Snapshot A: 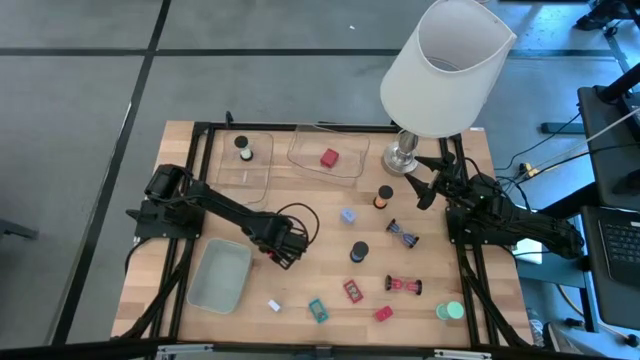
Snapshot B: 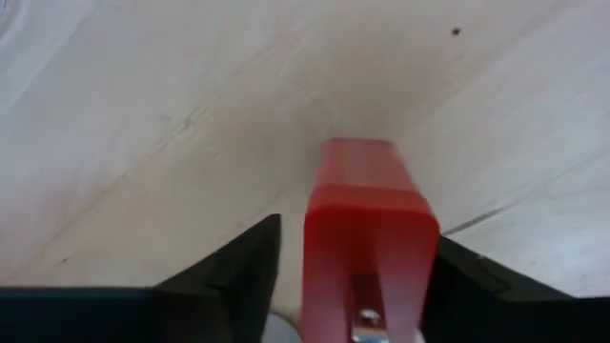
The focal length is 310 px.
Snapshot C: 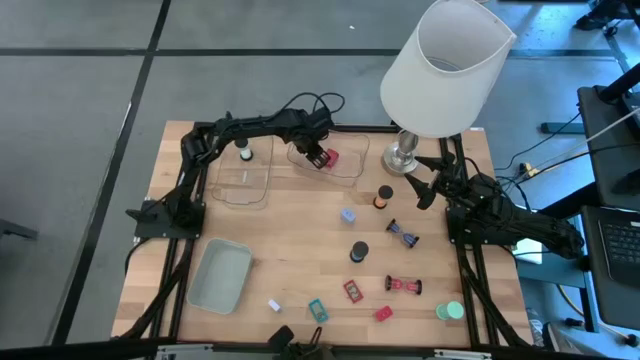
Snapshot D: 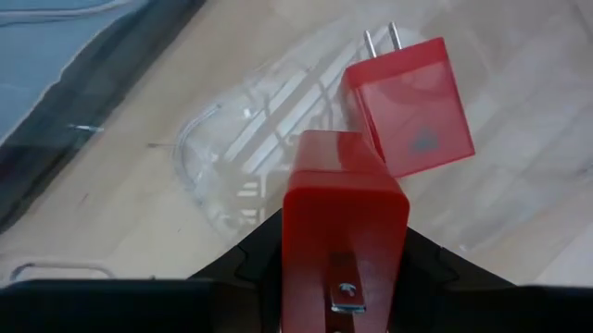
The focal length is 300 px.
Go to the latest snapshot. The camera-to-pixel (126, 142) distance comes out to 6.4 inches.
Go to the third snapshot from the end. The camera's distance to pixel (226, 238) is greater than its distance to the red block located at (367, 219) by 2.7 inches.
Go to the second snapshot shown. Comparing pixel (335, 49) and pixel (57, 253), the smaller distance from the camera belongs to pixel (335, 49).
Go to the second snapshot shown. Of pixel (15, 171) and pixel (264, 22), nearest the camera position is pixel (264, 22).
